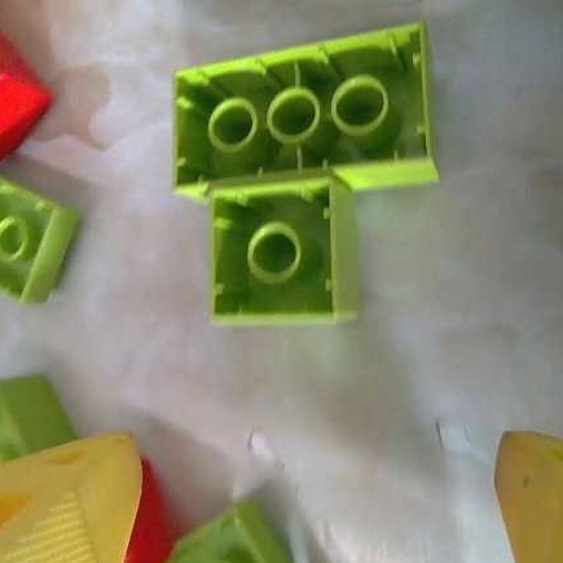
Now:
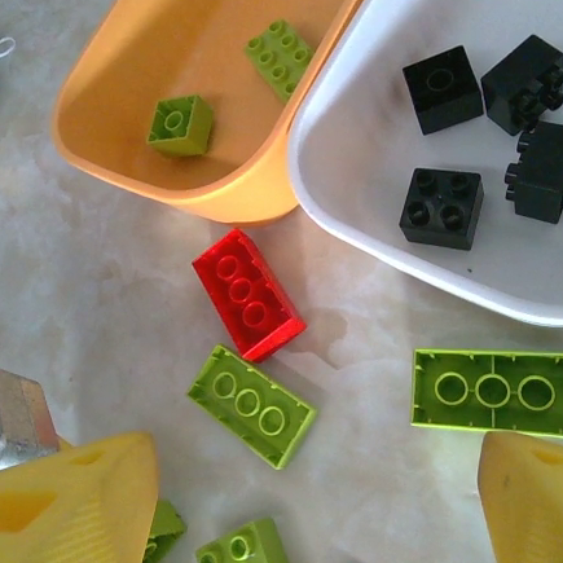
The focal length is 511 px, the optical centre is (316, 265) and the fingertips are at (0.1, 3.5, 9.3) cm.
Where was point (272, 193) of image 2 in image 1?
out of view
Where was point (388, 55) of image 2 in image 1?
out of view
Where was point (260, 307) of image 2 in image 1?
out of view
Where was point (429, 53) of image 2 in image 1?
out of view
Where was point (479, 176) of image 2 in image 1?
out of view
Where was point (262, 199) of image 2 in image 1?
out of view
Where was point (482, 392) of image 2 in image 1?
[279, 121]
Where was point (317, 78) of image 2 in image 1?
out of view
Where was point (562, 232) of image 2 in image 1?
out of view
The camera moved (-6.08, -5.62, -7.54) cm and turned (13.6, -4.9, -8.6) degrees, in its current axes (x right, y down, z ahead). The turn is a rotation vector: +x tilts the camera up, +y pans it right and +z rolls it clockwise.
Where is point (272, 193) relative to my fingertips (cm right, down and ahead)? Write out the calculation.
Same point in image 1: out of view, so can't triangulate
Depth by eye ≈ 25.1 cm
Right of the camera = (x - centre x) × depth / focal length = (272 - 316) × 25.1 / 511 = -2.2 cm
Down from the camera = (y - centre y) × depth / focal length = (193 - 265) × 25.1 / 511 = -3.5 cm
Offset = (right, down, depth) - fingertips = (-2.2, -3.5, 25.1) - (0.1, 3.5, 9.3) = (-2.3, -7.0, 15.8) cm
Would closing now pinch that exact spot? no
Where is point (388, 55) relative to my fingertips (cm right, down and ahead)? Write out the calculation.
Same point in image 1: out of view, so can't triangulate
Depth by eye ≈ 25.6 cm
Right of the camera = (x - centre x) × depth / focal length = (388 - 316) × 25.6 / 511 = 3.6 cm
Down from the camera = (y - centre y) × depth / focal length = (55 - 265) × 25.6 / 511 = -10.5 cm
Offset = (right, down, depth) - fingertips = (3.6, -10.5, 25.6) - (0.1, 3.5, 9.3) = (3.5, -14.0, 16.3) cm
Would closing now pinch that exact spot? no
